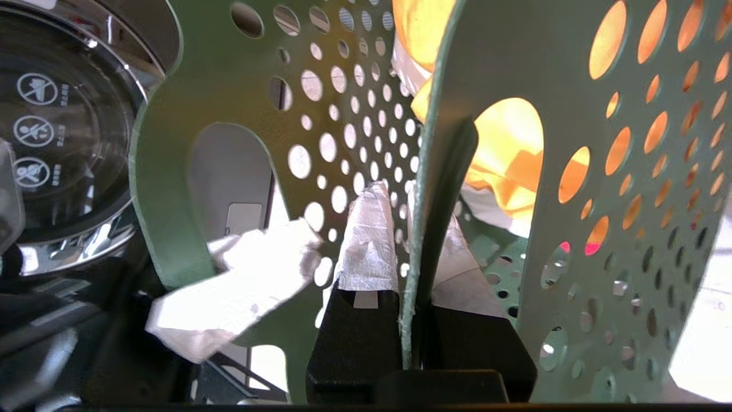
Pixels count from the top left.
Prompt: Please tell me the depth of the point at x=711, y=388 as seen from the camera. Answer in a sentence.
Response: Its depth is about 21.7 in.

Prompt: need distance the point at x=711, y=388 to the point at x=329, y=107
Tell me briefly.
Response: Around 28.4 in, point to point.

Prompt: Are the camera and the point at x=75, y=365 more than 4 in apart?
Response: yes

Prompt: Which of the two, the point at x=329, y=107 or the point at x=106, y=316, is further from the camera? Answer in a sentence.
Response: The point at x=329, y=107 is more distant.

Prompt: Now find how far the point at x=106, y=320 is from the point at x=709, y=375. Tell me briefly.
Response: 30.4 in

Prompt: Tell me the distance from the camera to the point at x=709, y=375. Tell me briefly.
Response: Somewhere near 21.7 in.

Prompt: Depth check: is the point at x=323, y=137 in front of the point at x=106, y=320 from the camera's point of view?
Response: no

